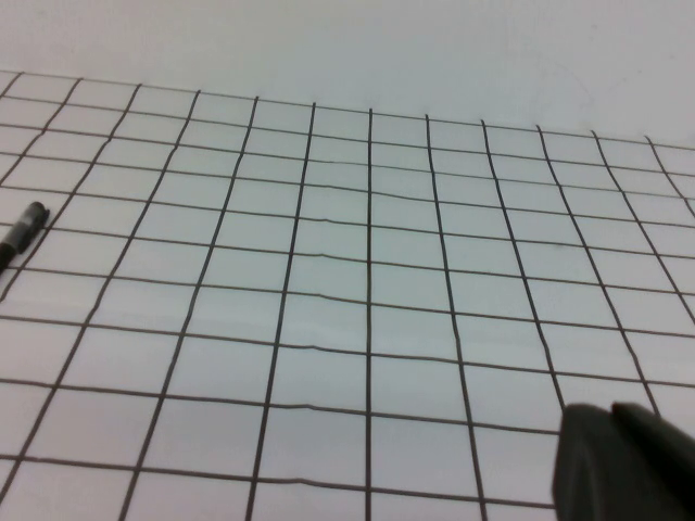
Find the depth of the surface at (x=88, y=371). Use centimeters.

31.4 cm.

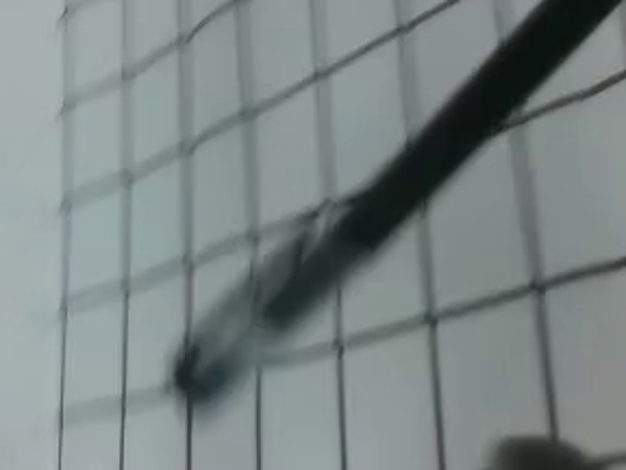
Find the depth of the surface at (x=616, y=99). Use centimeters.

41.9 cm.

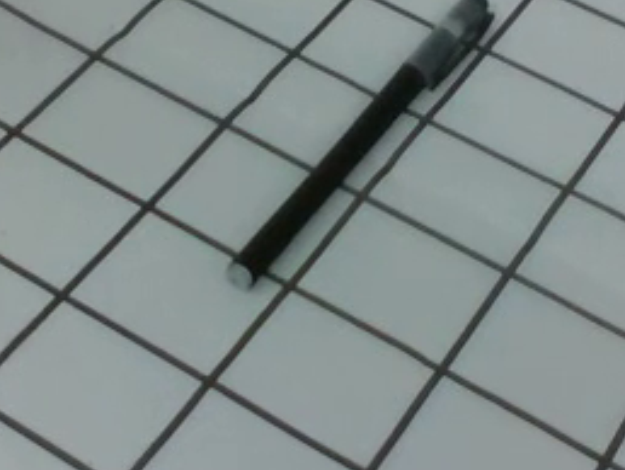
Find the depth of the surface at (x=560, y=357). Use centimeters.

40.0 cm.

